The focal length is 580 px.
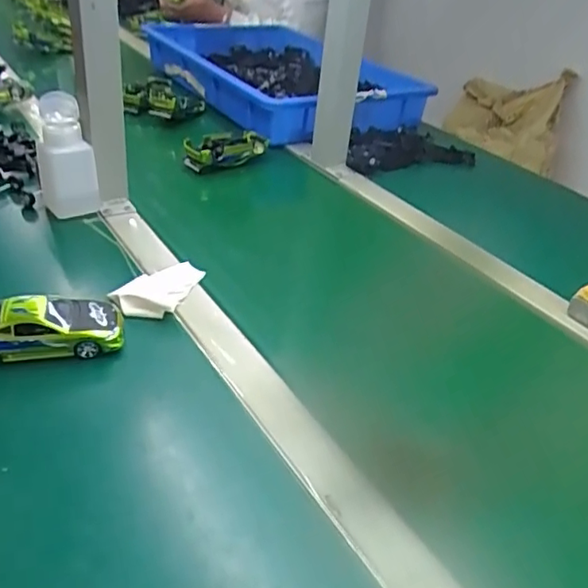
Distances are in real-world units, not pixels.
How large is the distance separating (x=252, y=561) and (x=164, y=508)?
0.224ft

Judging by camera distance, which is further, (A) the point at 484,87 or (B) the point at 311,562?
(A) the point at 484,87

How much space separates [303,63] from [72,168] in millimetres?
726

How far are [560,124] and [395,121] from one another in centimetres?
77.0

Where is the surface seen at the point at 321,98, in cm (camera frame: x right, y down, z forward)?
(4.0, -28.3, 83.1)

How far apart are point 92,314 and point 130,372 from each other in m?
0.058

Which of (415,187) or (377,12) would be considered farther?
(377,12)

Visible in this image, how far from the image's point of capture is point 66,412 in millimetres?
442

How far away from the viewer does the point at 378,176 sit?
84.7cm

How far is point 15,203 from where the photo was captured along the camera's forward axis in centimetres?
68.6

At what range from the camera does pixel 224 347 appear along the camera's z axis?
542 millimetres

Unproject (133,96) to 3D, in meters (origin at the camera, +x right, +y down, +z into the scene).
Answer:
(-0.274, -0.336, 0.981)

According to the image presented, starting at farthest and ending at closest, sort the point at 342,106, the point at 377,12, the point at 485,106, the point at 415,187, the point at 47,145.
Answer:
1. the point at 377,12
2. the point at 485,106
3. the point at 415,187
4. the point at 342,106
5. the point at 47,145

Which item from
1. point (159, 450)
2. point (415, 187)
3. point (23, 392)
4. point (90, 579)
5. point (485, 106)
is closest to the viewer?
point (90, 579)

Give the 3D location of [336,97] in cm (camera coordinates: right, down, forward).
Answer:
(6.0, -27.9, 81.6)

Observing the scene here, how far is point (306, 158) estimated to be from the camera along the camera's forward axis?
2.904 ft

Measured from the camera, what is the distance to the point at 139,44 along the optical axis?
1381 mm

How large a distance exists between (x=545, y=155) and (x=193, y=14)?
3.140ft

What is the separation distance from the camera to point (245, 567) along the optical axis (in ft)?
1.128

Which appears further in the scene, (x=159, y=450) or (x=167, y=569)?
(x=159, y=450)

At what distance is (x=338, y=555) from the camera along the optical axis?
349 mm

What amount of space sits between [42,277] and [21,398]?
221mm

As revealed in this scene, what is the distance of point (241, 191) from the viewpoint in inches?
33.86
